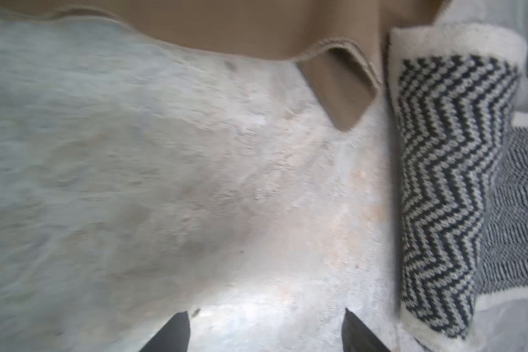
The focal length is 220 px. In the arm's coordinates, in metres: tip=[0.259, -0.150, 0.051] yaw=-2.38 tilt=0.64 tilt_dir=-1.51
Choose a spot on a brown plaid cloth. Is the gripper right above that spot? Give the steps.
Brown plaid cloth: pixel (234, 21)
Going straight down, the gripper lands at: (241, 280)
Error right in the picture ≈ -0.008 m
Error up in the picture ≈ 0.138 m
Picture right, in the arm's axes = (cos(yaw), sin(yaw)) = (cos(-2.38), sin(-2.38)) = (-0.724, -0.690)
Picture up, in the arm's axes = (-sin(yaw), cos(yaw)) = (0.690, -0.724)
Move = error right · picture right + error up · picture up = -0.008 · (-0.724, -0.690) + 0.138 · (0.690, -0.724) = (0.101, -0.094) m
Goal = tip + move = (0.259, -0.150) + (0.101, -0.094) = (0.360, -0.244) m
Length of the move = √(0.101² + (-0.094)²) = 0.138 m
Lined up (within 0.02 m)? 0.138 ≥ 0.02, so no
